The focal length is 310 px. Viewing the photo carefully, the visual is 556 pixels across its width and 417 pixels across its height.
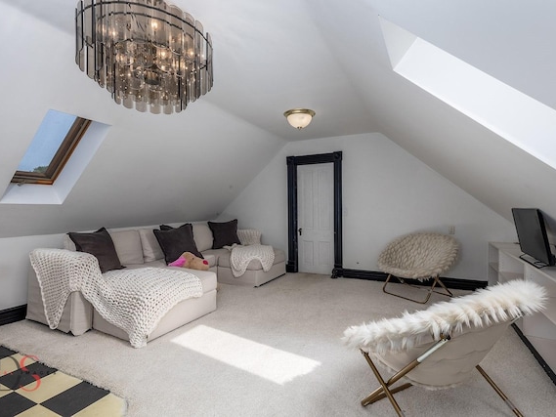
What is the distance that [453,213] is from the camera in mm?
4392

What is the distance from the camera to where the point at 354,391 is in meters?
2.01

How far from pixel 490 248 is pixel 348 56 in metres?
3.36

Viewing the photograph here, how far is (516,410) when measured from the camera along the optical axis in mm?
1722

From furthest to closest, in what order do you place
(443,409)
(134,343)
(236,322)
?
(236,322) → (134,343) → (443,409)

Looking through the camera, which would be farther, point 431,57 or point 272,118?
point 272,118

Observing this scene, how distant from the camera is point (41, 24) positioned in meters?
1.95

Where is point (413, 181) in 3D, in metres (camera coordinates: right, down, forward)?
(2.06, -0.41, 4.65)

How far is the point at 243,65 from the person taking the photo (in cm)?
259

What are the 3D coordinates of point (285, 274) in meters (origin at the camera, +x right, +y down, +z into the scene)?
(0.14, 1.15, 5.34)

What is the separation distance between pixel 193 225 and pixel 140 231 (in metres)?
1.09

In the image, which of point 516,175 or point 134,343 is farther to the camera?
point 134,343

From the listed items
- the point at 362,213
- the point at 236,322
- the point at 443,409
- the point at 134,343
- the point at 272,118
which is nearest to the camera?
the point at 443,409

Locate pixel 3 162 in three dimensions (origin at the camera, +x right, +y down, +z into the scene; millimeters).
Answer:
(-2292, -384, 2636)

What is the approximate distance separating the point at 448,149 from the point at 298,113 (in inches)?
63.1

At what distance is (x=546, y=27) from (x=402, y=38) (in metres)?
1.05

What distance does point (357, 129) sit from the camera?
4.72 m

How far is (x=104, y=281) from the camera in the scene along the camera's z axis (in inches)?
115

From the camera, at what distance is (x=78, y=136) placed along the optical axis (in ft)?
10.5

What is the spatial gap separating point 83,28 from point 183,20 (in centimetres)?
45

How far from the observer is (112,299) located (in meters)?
2.81

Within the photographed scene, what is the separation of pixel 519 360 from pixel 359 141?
3527 mm

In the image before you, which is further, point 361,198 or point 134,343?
point 361,198
